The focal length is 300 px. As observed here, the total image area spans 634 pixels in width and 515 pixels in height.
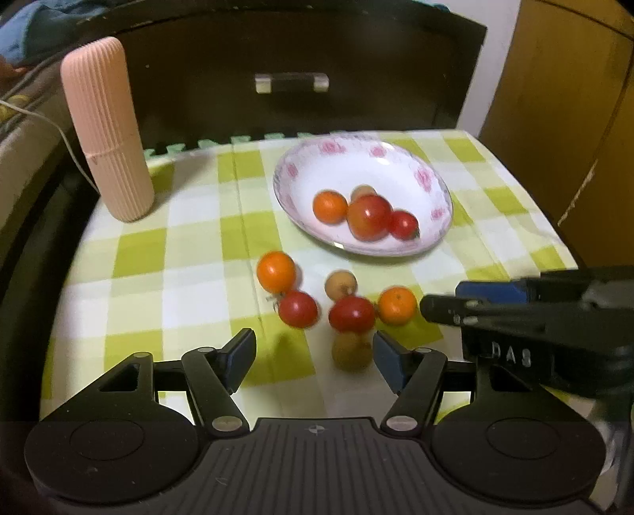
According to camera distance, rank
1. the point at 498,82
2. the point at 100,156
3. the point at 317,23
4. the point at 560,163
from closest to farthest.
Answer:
the point at 100,156
the point at 317,23
the point at 560,163
the point at 498,82

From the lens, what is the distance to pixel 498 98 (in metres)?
0.723

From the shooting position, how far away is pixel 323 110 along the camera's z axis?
0.360m

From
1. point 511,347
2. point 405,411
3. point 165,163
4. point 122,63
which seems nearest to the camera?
point 405,411

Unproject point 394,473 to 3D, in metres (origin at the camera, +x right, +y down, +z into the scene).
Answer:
(0.015, 0.039, 0.045)

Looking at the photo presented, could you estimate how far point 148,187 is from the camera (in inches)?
10.27

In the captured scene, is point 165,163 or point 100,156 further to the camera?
point 165,163

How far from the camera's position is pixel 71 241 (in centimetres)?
24.3

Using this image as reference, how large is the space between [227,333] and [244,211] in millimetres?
131

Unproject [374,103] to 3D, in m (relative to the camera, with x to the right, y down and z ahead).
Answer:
(0.080, -0.228, 0.363)

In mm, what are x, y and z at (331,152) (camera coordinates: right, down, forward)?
(17, -134, 327)

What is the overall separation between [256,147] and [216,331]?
0.805ft

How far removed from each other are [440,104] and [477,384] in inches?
17.17

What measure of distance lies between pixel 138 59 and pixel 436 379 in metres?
0.409

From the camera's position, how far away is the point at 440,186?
29.2 centimetres

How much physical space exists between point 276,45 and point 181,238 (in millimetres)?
248

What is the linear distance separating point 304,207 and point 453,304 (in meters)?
0.177

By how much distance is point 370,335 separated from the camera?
22.4 centimetres

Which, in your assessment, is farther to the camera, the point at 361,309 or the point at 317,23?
the point at 317,23

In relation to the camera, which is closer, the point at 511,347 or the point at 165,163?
the point at 511,347

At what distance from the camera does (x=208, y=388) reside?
0.249 ft

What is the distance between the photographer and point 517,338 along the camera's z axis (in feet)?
0.287

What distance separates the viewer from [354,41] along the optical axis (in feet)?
0.934
